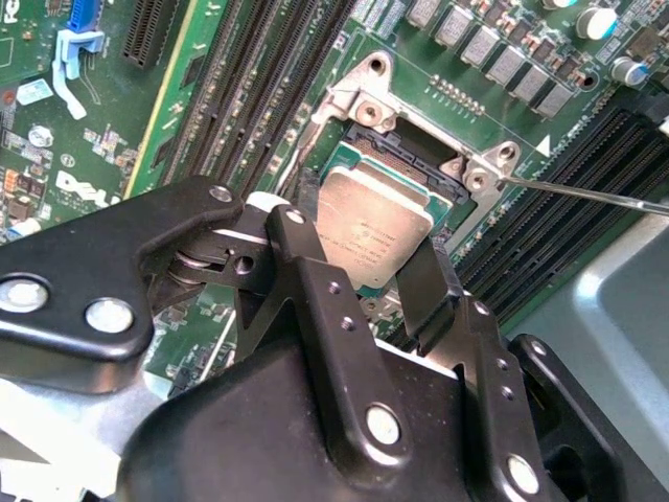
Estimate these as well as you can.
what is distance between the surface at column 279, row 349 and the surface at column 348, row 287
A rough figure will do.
approximately 2cm
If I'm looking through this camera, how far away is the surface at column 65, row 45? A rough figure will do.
approximately 12cm
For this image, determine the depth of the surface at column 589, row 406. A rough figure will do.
approximately 10cm
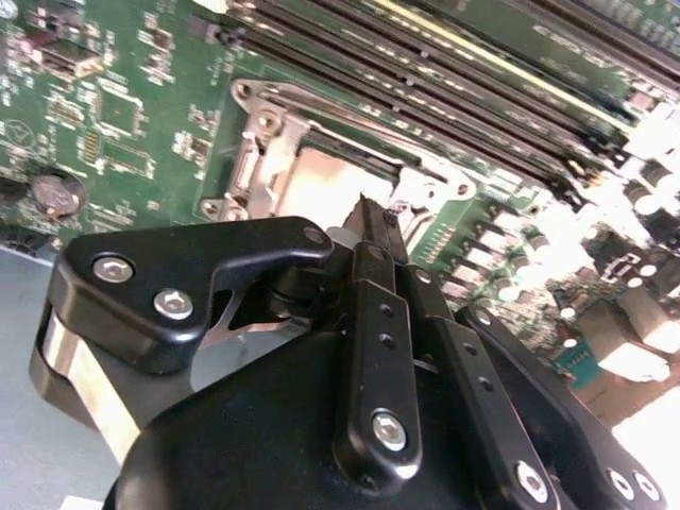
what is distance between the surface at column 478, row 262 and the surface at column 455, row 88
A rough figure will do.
approximately 8cm
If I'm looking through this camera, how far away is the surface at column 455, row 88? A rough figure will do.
approximately 15cm
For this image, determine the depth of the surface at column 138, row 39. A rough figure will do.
approximately 15cm
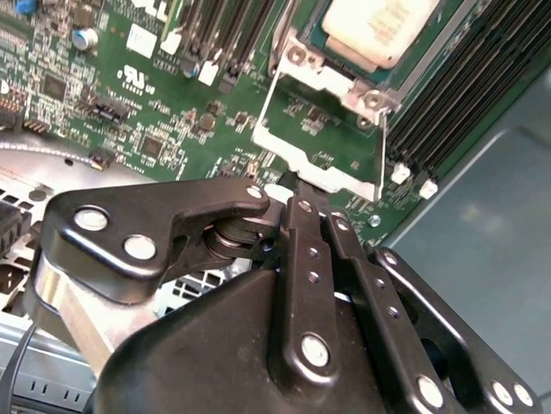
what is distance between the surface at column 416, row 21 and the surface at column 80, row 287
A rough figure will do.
approximately 17cm
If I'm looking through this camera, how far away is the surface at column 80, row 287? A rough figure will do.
approximately 7cm
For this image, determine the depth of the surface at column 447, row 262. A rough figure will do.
approximately 18cm
